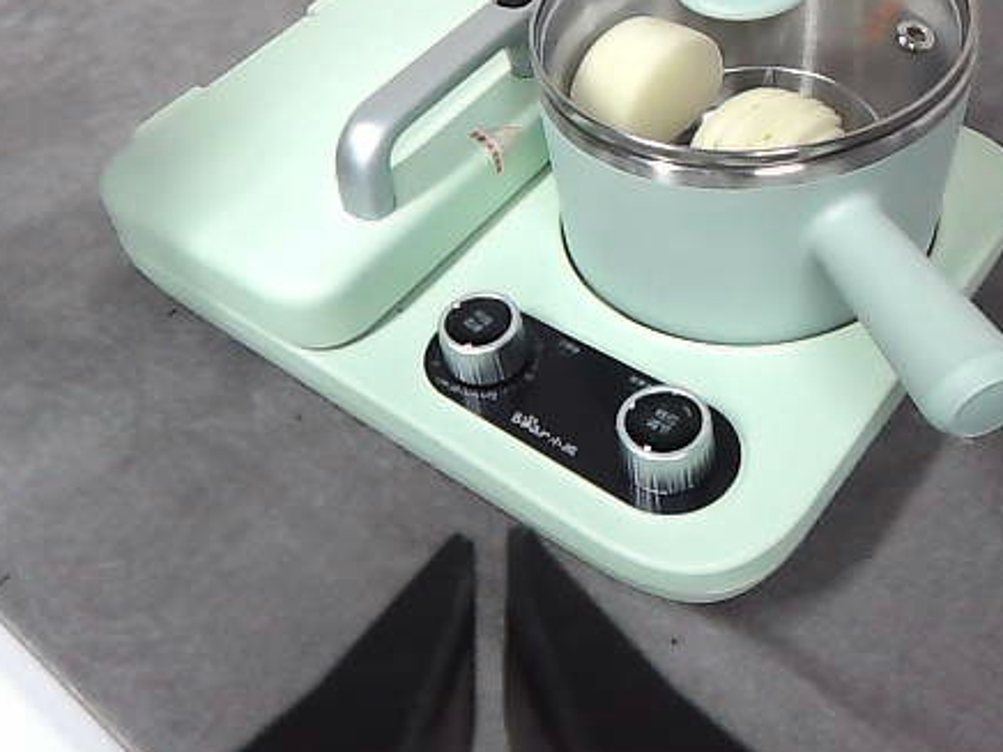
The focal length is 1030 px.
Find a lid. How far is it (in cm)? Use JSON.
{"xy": [827, 1], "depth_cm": 39.6}
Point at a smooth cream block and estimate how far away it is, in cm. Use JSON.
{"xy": [760, 116], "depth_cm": 38.4}
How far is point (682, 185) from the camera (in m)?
0.343
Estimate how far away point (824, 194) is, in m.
0.338
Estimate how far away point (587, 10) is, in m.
0.413
